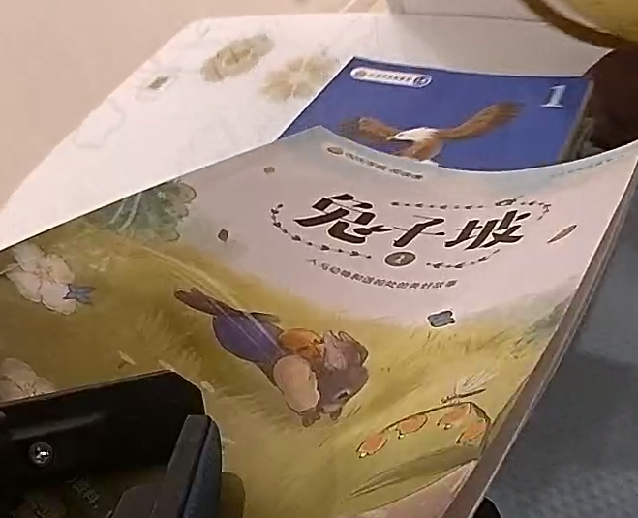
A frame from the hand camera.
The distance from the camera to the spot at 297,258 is 18.8 centimetres.
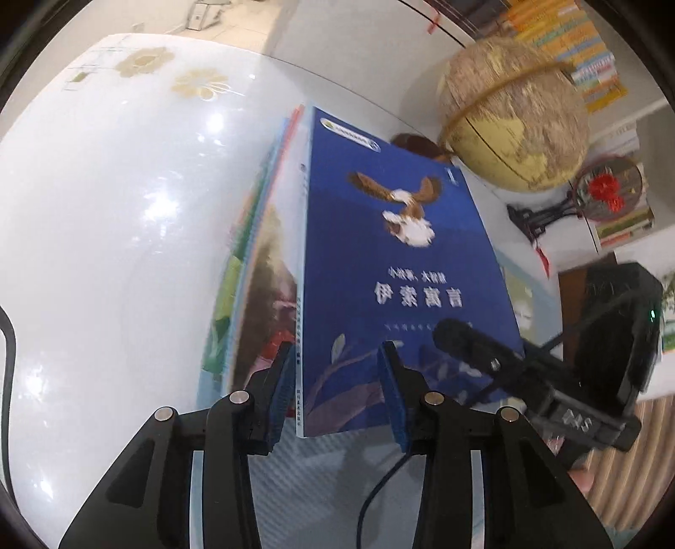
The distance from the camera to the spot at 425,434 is 6.3 centimetres.
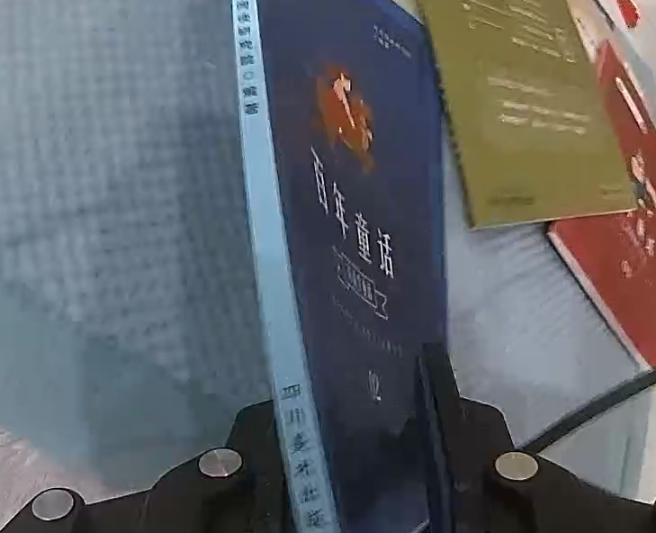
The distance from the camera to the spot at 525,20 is 30.0 centimetres.
